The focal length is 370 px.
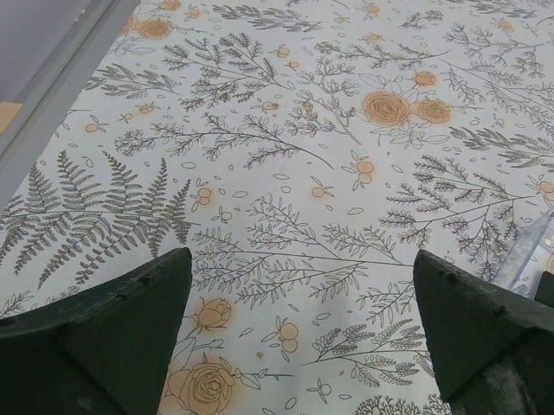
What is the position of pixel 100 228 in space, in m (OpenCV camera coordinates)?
(-0.112, 0.014, 0.246)

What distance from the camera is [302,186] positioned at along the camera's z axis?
10.32 inches

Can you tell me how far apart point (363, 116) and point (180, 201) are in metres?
0.156

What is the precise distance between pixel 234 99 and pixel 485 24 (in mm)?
272

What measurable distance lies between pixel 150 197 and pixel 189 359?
0.110 metres

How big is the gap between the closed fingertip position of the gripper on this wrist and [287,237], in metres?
0.093

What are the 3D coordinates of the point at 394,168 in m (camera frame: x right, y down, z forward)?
(0.087, -0.029, 0.271)

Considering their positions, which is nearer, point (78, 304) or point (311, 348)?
point (78, 304)

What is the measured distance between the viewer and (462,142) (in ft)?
0.932

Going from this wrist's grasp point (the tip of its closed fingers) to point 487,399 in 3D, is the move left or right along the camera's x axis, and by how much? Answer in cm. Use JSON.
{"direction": "right", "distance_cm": 4.2}

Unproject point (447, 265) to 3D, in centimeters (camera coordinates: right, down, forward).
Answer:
(5.6, 1.9, 11.8)

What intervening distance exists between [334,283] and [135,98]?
213 mm

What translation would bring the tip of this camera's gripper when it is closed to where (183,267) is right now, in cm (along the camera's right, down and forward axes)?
(-4.4, 0.2, -0.5)

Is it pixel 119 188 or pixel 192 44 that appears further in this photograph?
pixel 192 44

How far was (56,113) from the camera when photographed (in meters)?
0.296

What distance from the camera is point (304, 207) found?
25.4 centimetres

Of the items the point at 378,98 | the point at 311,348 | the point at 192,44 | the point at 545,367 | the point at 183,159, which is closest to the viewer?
the point at 545,367

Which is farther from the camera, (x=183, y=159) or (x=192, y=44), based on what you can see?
(x=192, y=44)

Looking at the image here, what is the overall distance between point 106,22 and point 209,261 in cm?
26.3

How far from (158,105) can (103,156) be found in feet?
0.195

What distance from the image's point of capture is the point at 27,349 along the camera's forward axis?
6.6 cm

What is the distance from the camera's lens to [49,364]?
7.2 cm

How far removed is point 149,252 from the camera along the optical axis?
0.238 meters

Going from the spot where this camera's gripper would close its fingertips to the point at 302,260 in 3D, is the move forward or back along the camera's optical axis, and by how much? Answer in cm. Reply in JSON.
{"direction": "forward", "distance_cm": 8.5}

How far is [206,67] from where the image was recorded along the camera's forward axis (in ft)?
1.059

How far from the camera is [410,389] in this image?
0.196 meters

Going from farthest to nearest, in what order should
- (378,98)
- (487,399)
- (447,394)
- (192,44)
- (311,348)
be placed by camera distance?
(192,44)
(378,98)
(311,348)
(447,394)
(487,399)
